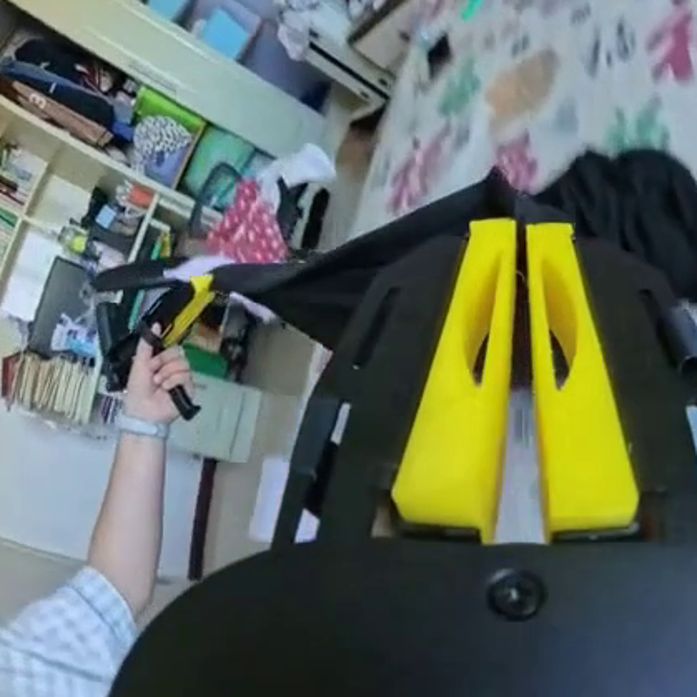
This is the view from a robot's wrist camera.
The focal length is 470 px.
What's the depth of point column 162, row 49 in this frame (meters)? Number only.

2.65

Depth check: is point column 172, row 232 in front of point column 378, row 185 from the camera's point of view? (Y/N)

N

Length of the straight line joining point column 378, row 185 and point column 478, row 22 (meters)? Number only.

0.58

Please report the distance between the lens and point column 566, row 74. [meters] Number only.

0.73

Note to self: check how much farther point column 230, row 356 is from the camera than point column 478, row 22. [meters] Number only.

2.50

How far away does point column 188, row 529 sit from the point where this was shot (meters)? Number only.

3.65

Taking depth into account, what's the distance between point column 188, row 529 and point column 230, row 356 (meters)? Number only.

1.40

